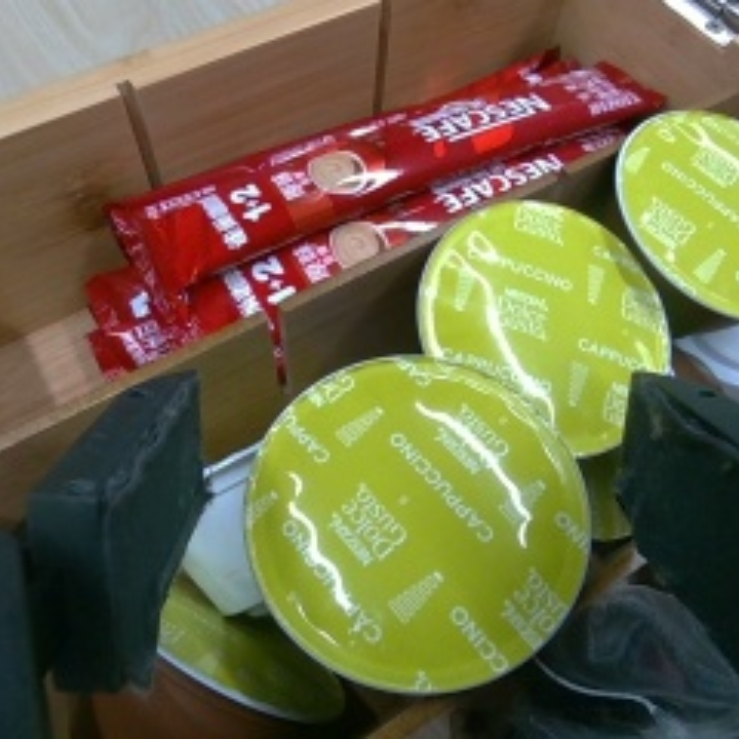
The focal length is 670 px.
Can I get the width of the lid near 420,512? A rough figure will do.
5cm.

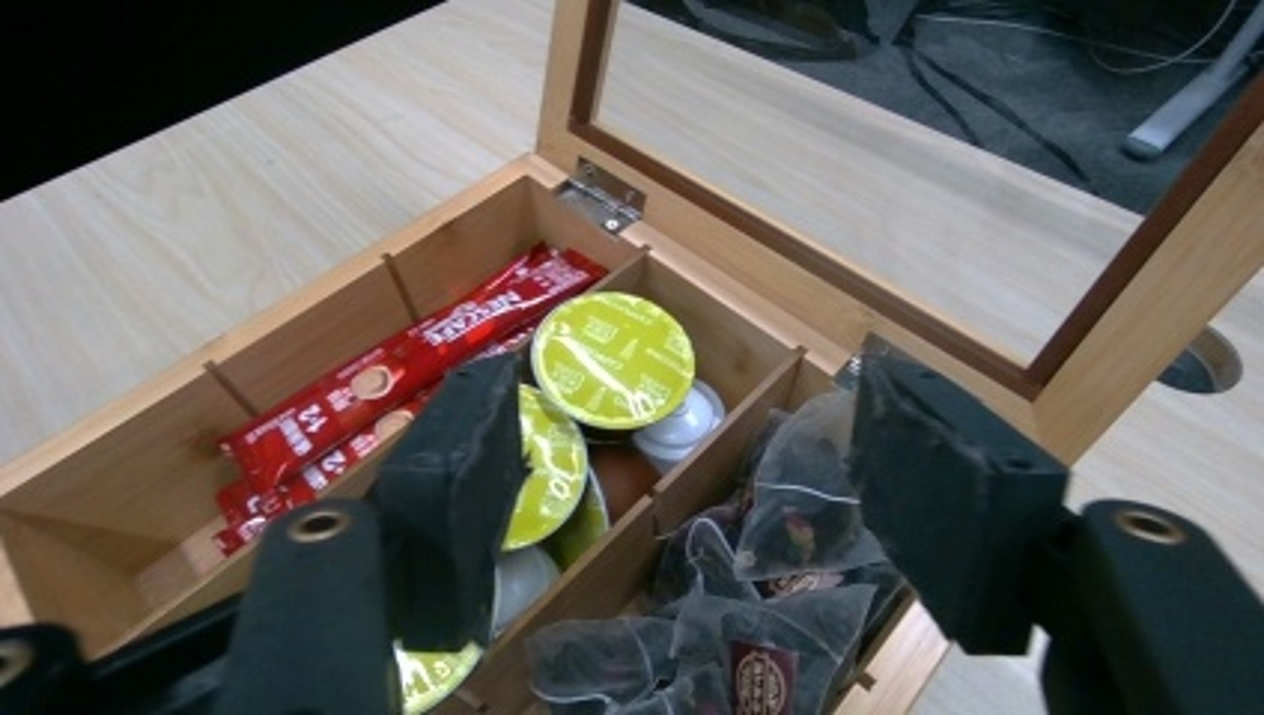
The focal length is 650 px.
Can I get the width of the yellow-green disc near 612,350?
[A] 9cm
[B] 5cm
B

